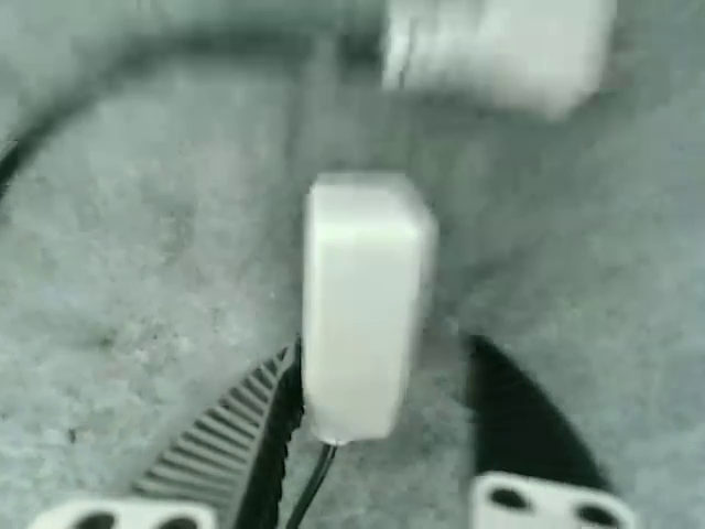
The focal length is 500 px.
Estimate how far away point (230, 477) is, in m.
0.08
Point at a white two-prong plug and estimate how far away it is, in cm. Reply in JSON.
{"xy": [364, 303], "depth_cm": 9.8}
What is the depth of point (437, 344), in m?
0.13
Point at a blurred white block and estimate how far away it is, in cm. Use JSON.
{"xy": [501, 50], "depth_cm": 10.4}
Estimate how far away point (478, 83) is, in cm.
10.6
